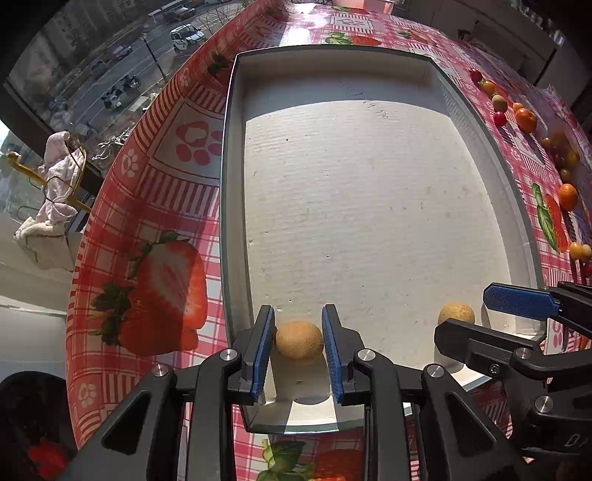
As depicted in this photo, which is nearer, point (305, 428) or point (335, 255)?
point (305, 428)

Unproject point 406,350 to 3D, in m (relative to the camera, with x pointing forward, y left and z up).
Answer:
(0.121, -0.067, -0.061)

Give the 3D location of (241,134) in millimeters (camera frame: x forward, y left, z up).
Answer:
(163, 46, 95)

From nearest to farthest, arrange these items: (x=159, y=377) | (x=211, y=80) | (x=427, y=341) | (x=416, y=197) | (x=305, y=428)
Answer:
(x=159, y=377), (x=305, y=428), (x=427, y=341), (x=416, y=197), (x=211, y=80)

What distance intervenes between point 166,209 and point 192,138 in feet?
0.210

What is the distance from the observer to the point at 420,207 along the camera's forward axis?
0.142 m

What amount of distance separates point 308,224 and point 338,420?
0.119 m

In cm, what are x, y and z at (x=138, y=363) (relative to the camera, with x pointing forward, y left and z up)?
(11.3, 10.7, -7.4)

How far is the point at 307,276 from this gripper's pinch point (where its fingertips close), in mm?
22

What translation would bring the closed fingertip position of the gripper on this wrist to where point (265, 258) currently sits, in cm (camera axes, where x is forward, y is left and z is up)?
(0.9, 2.0, 3.1)

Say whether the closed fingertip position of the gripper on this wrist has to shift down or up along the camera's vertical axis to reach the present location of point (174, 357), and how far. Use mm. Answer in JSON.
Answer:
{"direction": "down", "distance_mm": 37}

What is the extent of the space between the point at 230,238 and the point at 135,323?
0.291 ft

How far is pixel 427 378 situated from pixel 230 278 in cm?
9.7

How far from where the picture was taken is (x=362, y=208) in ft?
0.471

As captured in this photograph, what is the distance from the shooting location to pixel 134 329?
0.380ft

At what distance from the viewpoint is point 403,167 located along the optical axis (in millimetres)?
150

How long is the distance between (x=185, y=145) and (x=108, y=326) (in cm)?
14.3

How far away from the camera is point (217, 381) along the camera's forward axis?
6.4 cm

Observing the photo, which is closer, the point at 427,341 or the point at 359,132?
the point at 427,341

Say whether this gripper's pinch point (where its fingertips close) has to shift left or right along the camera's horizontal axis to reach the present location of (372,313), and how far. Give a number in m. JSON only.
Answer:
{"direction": "right", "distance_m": 0.045}

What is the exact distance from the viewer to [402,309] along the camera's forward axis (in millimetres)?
127

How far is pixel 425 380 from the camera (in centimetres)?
6.0

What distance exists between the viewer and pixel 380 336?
0.409ft

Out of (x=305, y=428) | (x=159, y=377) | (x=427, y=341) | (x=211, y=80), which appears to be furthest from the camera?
(x=211, y=80)

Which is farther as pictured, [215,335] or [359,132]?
[359,132]

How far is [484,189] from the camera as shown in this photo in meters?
0.144

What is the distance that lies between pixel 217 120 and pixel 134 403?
21.0 cm
